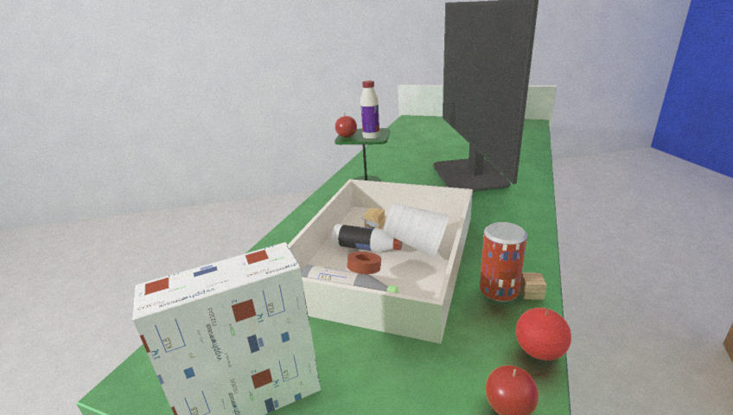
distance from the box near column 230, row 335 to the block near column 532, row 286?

That's roughly 48.0 centimeters.

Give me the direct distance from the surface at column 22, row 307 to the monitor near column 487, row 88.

My estimate is 267.5 centimeters.

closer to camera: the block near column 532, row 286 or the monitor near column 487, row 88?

Should be the block.

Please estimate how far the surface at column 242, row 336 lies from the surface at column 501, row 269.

Just about 40.7 centimeters.

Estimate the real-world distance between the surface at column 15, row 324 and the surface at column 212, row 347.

It's about 239.6 centimeters.

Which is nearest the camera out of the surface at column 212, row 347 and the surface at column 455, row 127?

It's the surface at column 212, row 347.

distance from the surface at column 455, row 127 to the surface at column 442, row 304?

Approximately 78.9 centimeters.

